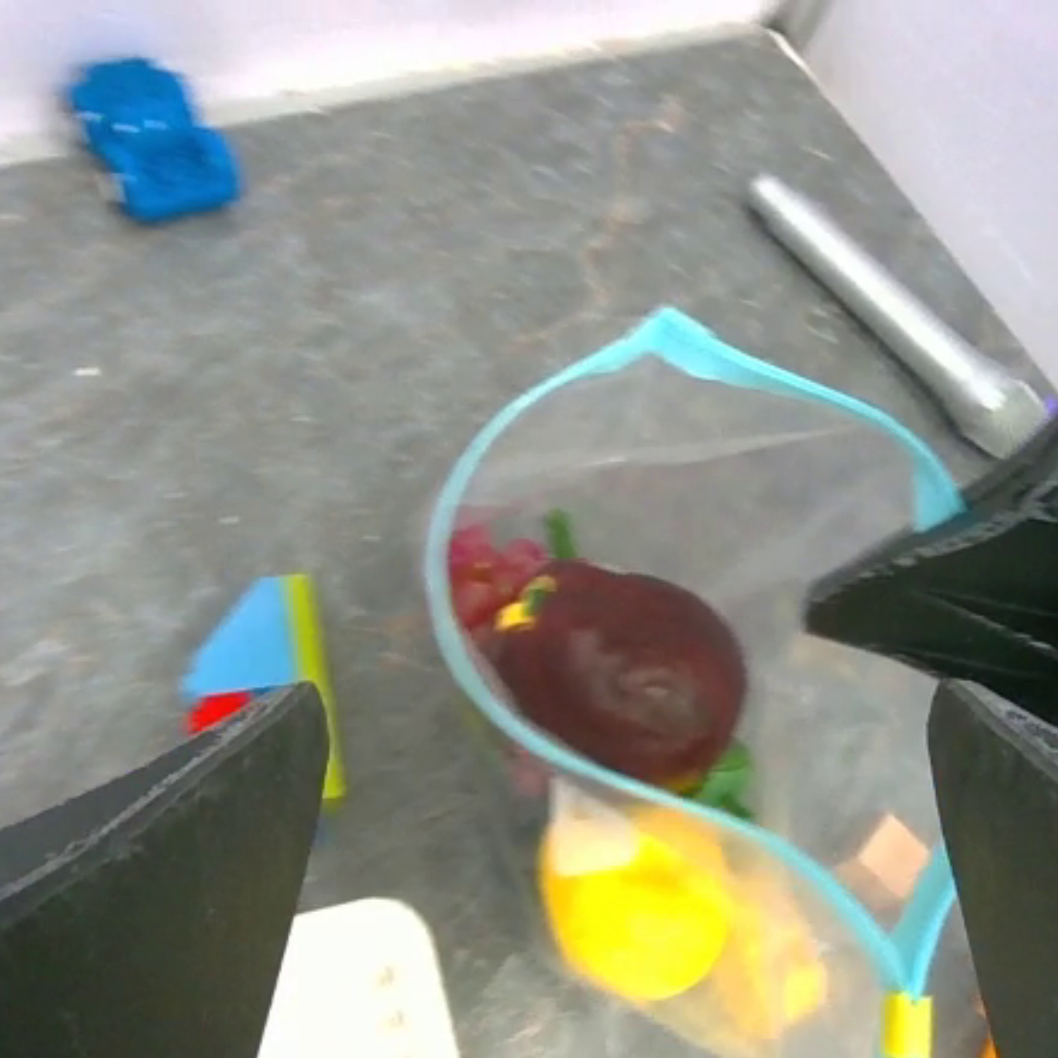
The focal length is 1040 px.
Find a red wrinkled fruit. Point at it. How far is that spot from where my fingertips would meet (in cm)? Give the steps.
Where the fingertips would meet: at (628, 710), depth: about 14.9 cm
Red wrinkled fruit: at (621, 667), depth: about 32.9 cm
Ahead = object depth - fingertip depth = 32.9 - 14.9 = 18.0 cm
Right of the fingertips: about -0.4 cm
Down from the fingertips: about 0.9 cm
Distance = sqrt(ahead^2 + right^2 + down^2) = sqrt(18.0^2 + (-0.4)^2 + 0.9^2) = 18.0 cm
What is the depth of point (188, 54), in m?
0.54
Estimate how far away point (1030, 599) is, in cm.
25.6
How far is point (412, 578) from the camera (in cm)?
48.5
